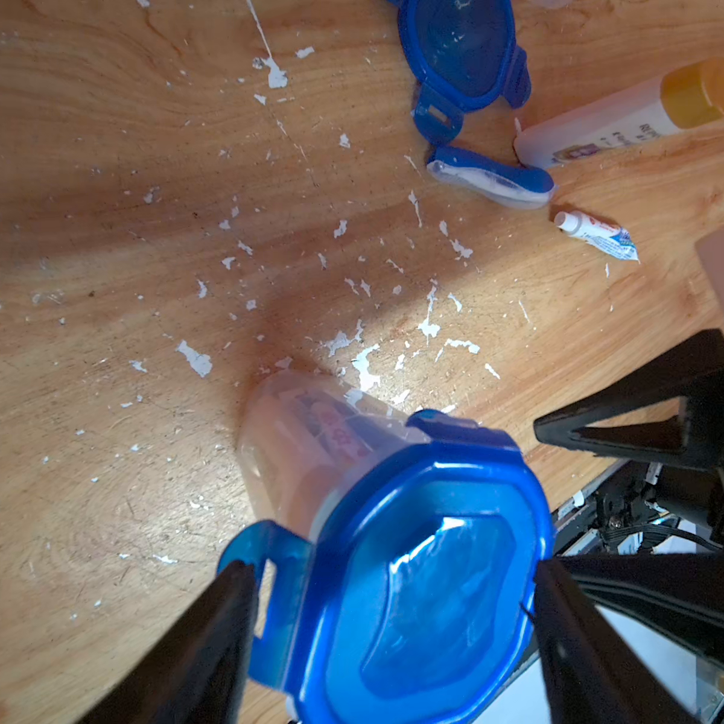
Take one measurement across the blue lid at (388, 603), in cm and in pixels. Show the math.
Physical size ≈ 8.4 cm
Edge pixels: (268, 685), (544, 497)
Apparent size = √((544 − 268)² + (685 − 497)²) = 334 px
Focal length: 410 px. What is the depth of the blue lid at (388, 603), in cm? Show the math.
Distance from the camera = focal length × physical size / apparent size = 410 × 8.4 / 334 = 10.3 cm
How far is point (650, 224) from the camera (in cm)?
38.1
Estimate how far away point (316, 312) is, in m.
0.233
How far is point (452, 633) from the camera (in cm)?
11.4
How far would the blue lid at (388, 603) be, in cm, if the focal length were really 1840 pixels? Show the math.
Distance from the camera = focal length × physical size / apparent size = 1840 × 8.4 / 334 = 46.3 cm
